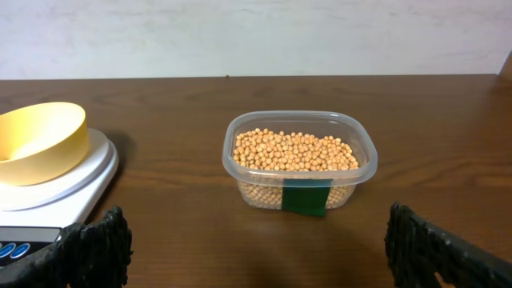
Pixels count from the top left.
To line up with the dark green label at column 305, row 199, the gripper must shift right.
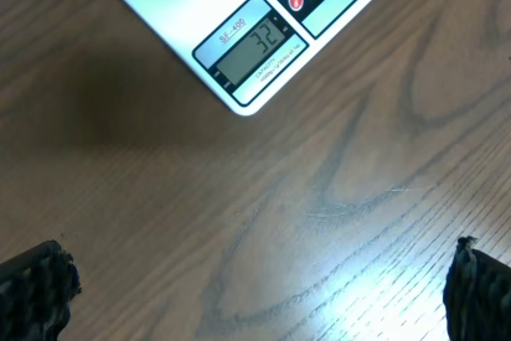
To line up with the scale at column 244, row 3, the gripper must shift left.
